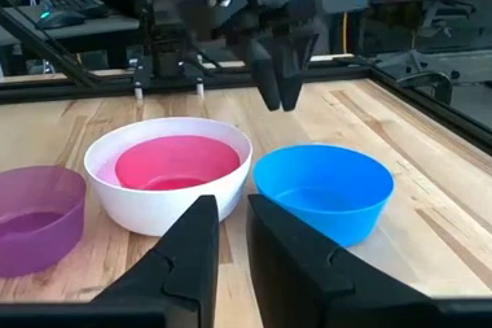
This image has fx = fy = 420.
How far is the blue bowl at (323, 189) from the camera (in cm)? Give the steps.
Actual span ≈ 11.4 cm
Opposite edges: (277, 149), (380, 217)
Span in the image = √((380 - 277)² + (217 - 149)²) = 123 px
Depth = focal length · actual span / span in the image = 420 · 11.4 / 123 = 38.9 cm
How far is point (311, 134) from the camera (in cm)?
56.3
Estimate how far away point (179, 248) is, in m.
0.074
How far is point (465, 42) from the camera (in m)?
3.535
